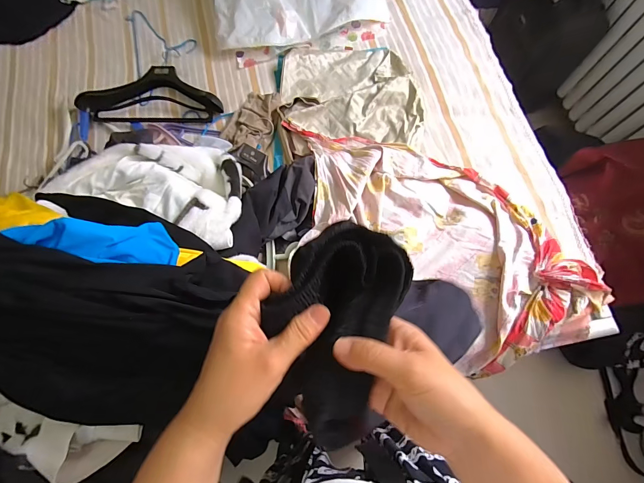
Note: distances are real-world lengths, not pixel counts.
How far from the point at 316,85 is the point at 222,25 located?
0.349 meters

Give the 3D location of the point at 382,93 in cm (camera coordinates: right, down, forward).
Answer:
(16.7, -41.0, 91.3)

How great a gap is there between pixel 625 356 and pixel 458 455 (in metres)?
1.333

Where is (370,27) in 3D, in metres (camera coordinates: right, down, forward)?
(0.154, -0.675, 1.045)

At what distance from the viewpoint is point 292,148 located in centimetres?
92.1

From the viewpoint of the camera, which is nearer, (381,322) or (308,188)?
(381,322)

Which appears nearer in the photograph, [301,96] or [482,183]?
[482,183]

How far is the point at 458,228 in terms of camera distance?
2.642 feet

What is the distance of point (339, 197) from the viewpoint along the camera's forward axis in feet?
2.611

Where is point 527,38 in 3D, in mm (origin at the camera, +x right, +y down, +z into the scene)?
(787, -778, 1263)

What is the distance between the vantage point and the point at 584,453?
1218 millimetres

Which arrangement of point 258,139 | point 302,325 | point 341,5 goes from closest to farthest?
point 302,325
point 258,139
point 341,5

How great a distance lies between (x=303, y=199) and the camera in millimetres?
781

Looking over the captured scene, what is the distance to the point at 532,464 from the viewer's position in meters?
0.218

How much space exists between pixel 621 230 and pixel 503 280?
596 millimetres

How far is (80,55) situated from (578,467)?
2312mm

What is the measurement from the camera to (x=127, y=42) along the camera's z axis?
1.129 metres

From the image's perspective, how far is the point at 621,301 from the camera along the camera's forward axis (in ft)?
3.541

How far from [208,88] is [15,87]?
648mm

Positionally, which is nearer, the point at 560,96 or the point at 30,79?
the point at 30,79

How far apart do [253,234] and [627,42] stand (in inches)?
55.51

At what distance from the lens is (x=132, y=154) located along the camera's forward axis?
716 millimetres

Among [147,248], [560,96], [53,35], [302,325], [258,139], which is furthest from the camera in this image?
[560,96]
